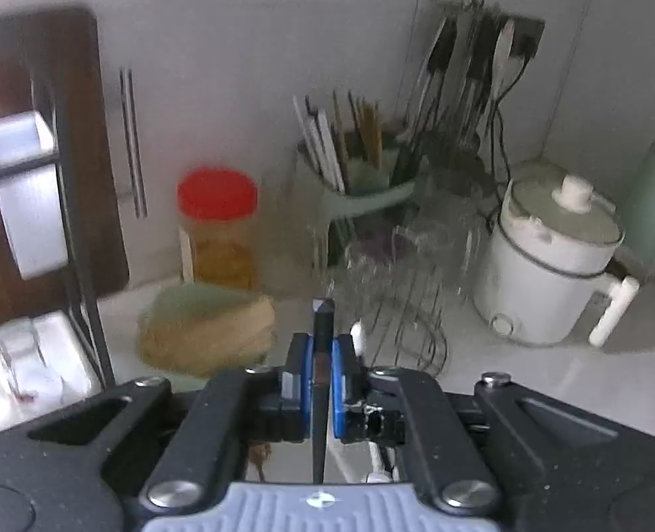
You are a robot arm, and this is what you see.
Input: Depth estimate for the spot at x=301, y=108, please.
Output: 582 millimeters
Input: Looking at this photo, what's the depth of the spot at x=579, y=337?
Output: 687 millimeters
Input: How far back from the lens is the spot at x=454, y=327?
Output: 673 millimeters
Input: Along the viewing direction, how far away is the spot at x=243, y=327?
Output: 506 millimeters
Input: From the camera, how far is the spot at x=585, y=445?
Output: 69 millimeters
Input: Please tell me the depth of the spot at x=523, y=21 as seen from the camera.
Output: 835 millimeters
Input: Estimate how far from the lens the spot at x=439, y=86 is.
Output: 710 millimeters
